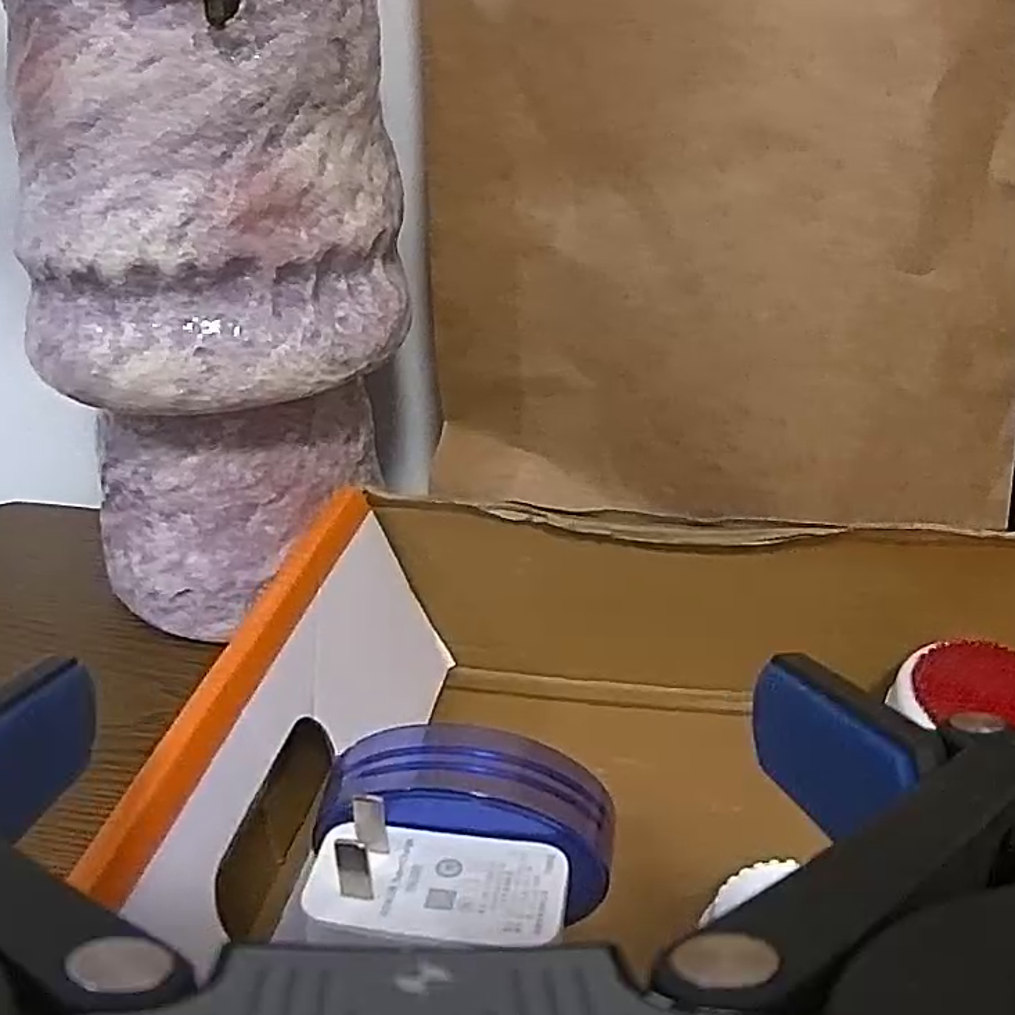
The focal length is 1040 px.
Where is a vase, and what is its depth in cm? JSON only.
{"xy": [205, 162], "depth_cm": 28.0}
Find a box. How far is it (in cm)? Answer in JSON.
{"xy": [612, 637], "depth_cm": 30.9}
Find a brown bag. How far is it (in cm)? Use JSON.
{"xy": [727, 94], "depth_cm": 29.9}
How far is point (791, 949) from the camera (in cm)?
6.1
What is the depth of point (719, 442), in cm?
32.5
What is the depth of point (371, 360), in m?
0.326
